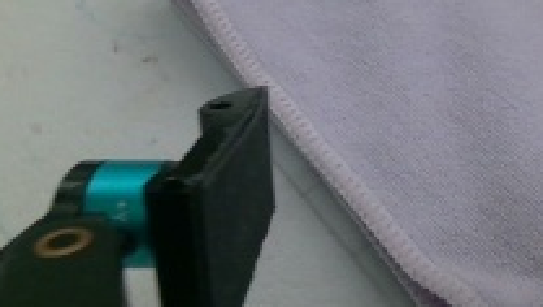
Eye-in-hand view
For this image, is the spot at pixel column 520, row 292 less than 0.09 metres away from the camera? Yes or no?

No

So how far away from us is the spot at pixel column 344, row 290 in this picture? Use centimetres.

Its depth is about 14.8 centimetres.

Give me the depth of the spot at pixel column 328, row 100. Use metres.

I'd say 0.166 metres.

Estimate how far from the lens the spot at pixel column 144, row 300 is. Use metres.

About 0.150 metres from the camera.

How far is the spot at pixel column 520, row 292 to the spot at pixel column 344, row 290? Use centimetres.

It's about 4.4 centimetres.

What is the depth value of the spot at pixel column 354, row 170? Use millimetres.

I'd estimate 150 millimetres.

